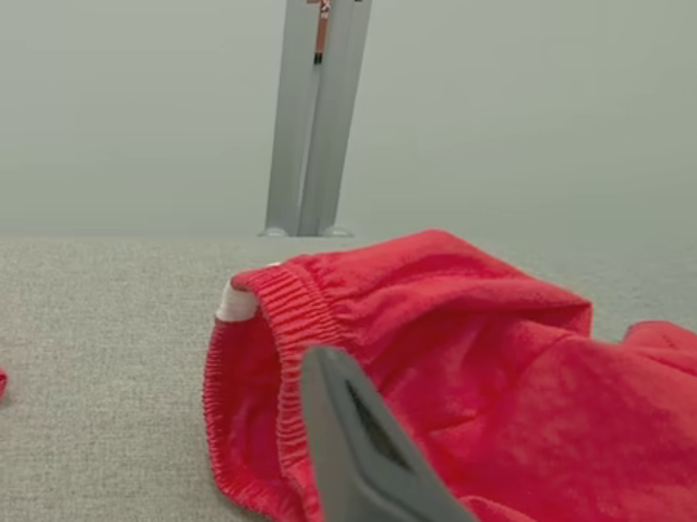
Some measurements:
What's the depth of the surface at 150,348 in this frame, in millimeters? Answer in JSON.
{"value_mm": 336}
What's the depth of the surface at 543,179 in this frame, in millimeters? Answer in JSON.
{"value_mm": 885}
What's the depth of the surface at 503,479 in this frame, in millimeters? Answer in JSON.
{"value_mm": 246}
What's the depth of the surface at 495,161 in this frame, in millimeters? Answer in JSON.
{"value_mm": 862}
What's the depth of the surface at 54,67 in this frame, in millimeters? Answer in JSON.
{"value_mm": 679}
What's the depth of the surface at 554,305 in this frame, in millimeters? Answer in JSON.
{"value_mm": 259}
